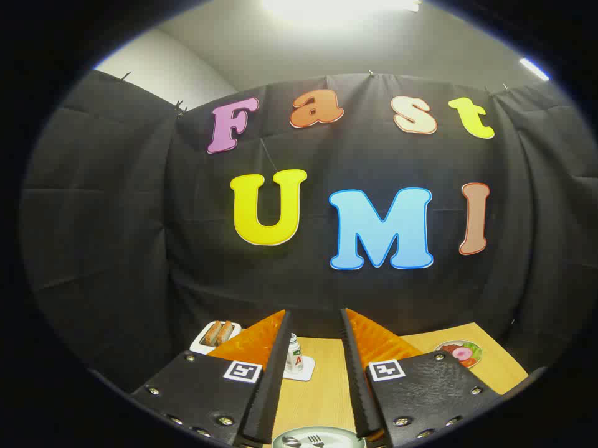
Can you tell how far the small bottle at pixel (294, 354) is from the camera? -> roughly 0.449m
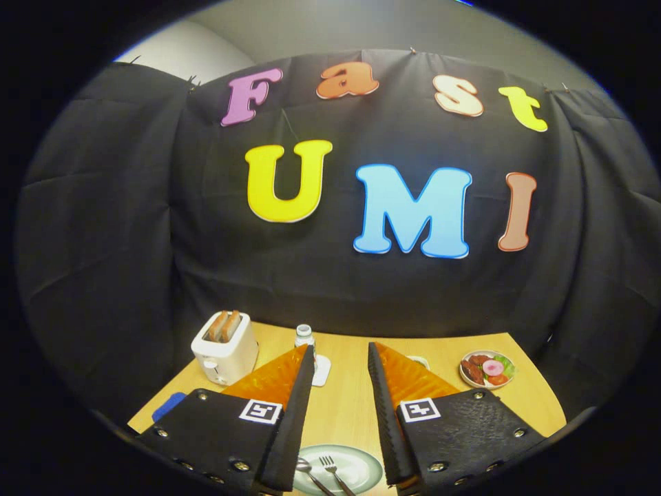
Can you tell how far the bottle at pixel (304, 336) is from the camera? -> roughly 0.520m
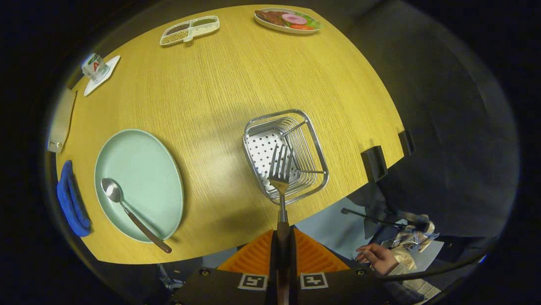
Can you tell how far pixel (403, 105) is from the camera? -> roughly 0.374m
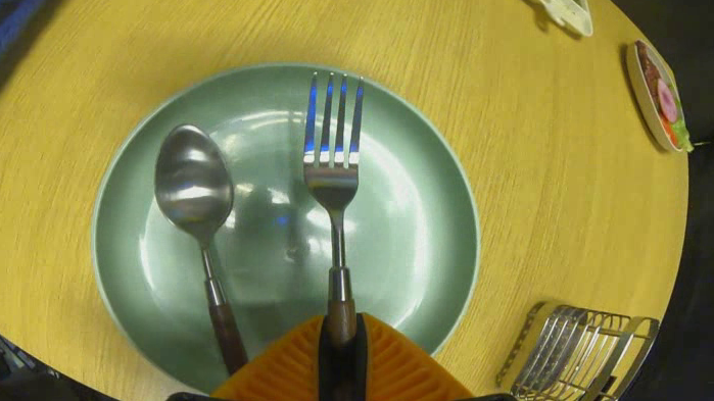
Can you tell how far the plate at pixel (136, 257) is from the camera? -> roughly 0.140m
